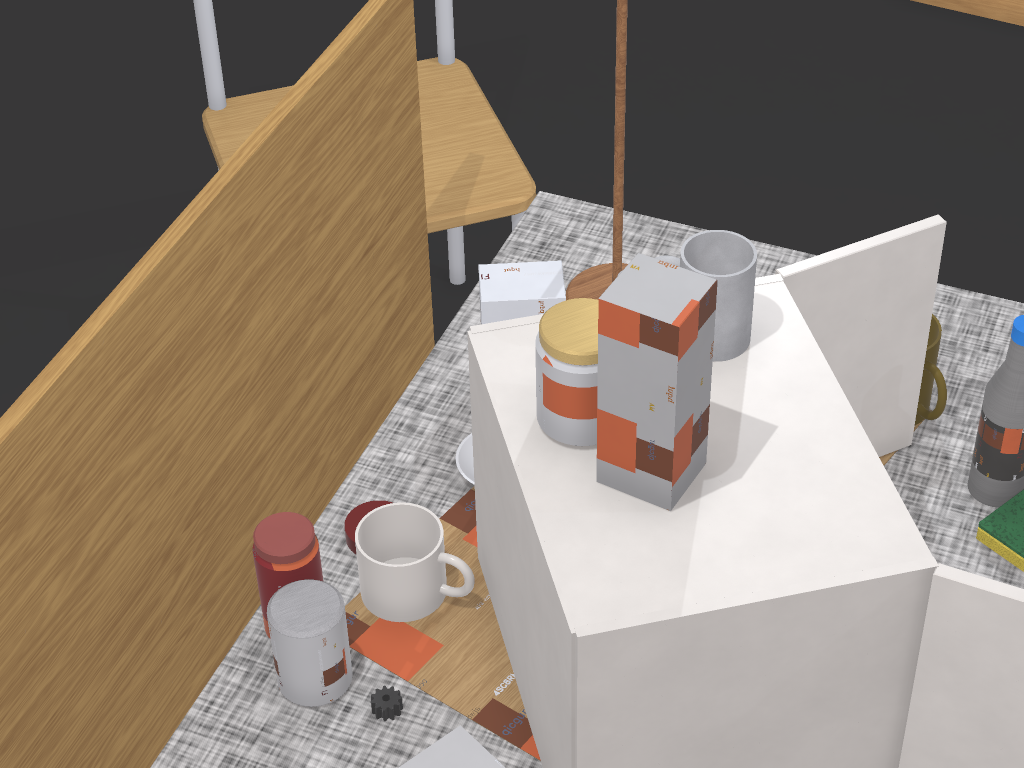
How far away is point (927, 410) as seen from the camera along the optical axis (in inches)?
86.14

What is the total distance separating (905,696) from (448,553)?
542 mm

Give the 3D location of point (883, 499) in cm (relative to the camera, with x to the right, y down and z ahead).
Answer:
(31.7, 9.9, 169.6)

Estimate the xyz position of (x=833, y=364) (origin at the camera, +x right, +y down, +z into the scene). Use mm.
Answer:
(330, -20, 2040)

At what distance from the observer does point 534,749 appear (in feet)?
6.21

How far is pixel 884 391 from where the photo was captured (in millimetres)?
2107

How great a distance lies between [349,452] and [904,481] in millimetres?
799

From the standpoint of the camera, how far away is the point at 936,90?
12.995 feet

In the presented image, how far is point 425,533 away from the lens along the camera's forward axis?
204.2cm

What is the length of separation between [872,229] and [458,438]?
1.62 meters

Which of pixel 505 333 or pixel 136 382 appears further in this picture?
pixel 136 382

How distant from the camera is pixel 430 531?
2.03 meters

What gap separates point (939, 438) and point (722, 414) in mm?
510

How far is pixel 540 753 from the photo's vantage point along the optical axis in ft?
6.16

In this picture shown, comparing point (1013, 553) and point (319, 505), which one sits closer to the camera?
point (1013, 553)

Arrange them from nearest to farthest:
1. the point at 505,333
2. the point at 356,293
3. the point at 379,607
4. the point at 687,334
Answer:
the point at 687,334, the point at 505,333, the point at 379,607, the point at 356,293

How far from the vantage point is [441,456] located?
7.204 ft
